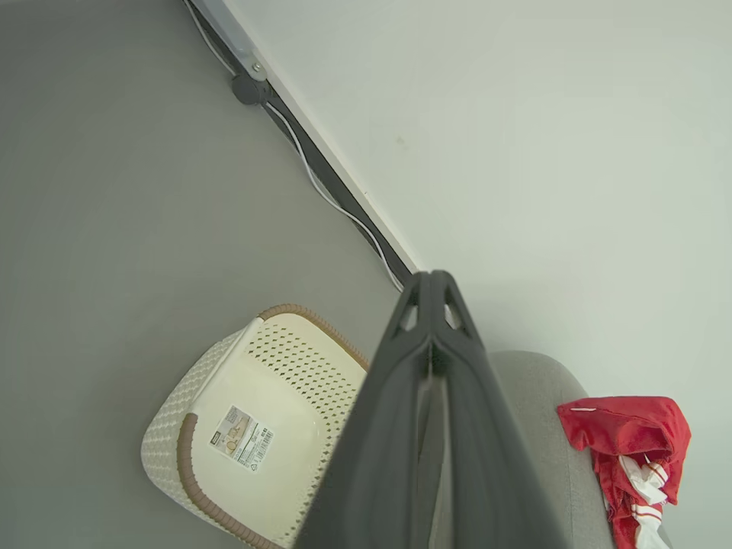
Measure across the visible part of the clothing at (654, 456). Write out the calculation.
Physical span: about 13.7 cm
Opposite edges: (600, 482), (689, 441)
Span in pixels = sqrt((689 - 600)^2 + (482 - 441)^2) = 98 px
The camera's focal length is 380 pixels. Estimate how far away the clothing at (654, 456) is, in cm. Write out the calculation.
Depth = focal length * physical span / span in pixels = 380 * 13.7 / 98 = 53.1 cm
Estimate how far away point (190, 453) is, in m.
0.276
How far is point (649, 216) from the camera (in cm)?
60.6
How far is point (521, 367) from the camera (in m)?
0.672
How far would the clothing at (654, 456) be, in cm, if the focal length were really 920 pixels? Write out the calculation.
Depth = focal length * physical span / span in pixels = 920 * 13.7 / 98 = 128.6 cm
